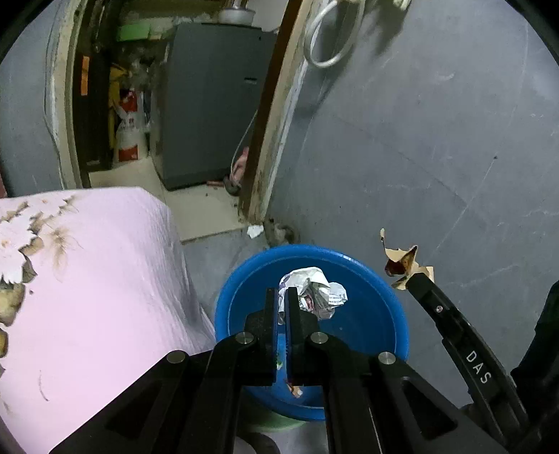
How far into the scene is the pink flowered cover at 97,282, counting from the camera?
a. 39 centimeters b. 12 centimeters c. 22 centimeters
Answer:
b
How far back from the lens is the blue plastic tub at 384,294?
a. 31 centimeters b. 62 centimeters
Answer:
a
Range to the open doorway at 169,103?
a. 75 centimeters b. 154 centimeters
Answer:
a
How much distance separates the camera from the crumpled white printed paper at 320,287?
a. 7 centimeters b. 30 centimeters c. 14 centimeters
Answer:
c
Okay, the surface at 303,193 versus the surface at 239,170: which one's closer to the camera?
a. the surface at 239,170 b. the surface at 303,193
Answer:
b
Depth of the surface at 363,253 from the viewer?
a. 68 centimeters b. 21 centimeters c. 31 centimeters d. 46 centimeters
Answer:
a
